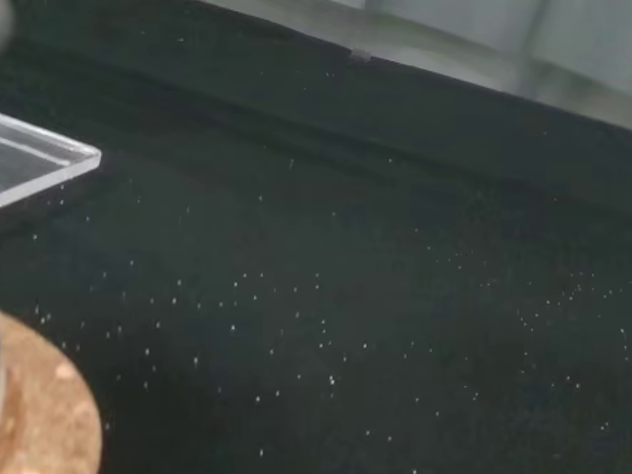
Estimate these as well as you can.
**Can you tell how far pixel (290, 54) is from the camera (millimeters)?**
Approx. 664 mm

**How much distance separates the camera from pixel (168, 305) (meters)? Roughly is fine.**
Approx. 0.24 m

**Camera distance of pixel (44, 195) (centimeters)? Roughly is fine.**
Approx. 29 cm

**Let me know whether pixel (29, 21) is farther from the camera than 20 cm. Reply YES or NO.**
YES

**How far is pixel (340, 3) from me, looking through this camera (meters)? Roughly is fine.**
Approx. 1.09 m

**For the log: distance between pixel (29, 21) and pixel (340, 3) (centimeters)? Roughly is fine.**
Approx. 62 cm

